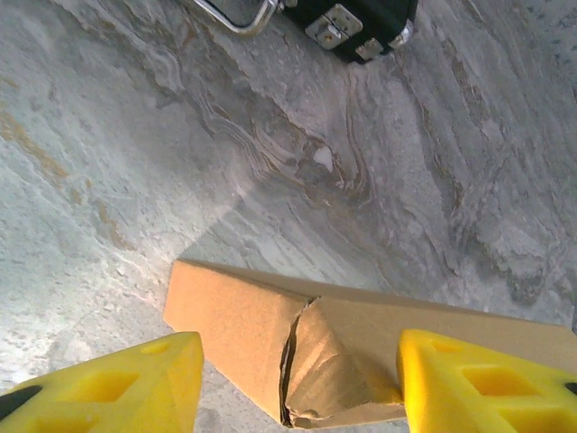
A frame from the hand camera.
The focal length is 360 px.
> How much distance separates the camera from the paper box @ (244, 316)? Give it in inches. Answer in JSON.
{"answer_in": 5.6}
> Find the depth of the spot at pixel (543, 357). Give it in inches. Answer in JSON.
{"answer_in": 6.6}
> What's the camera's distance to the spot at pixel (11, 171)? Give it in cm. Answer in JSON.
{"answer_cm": 17.8}
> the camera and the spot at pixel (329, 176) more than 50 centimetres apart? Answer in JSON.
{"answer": false}
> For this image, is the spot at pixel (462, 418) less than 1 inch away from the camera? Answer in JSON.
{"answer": false}
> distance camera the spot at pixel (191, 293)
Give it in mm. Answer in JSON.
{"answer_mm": 189}
